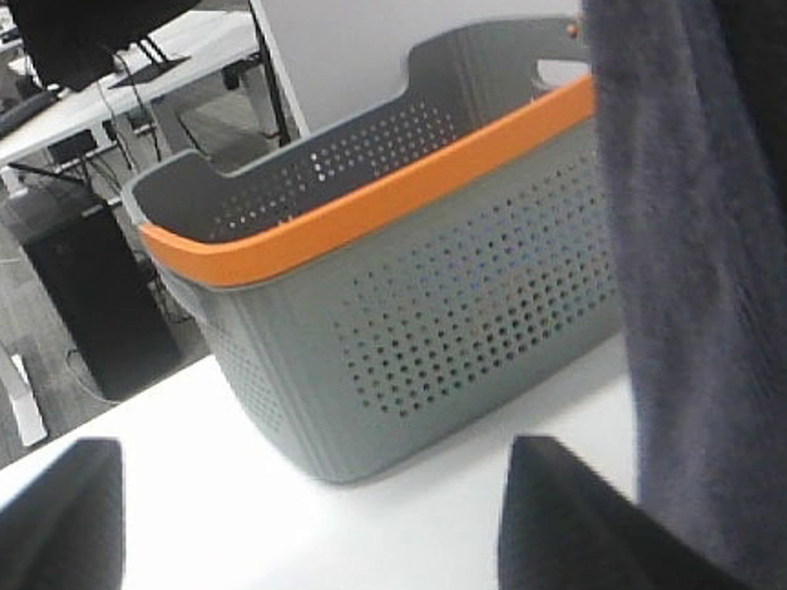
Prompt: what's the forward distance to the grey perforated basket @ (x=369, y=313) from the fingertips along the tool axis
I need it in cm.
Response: approx. 35.7 cm

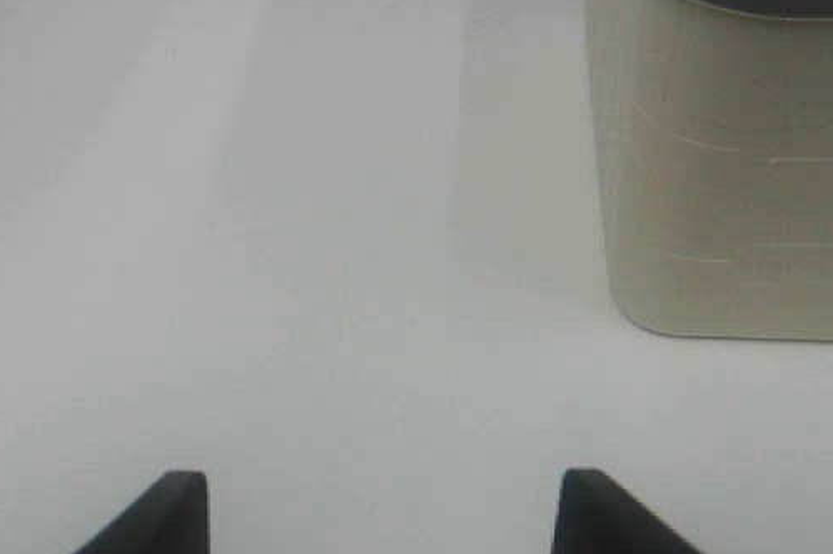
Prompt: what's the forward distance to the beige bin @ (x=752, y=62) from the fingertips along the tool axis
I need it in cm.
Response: approx. 20.1 cm

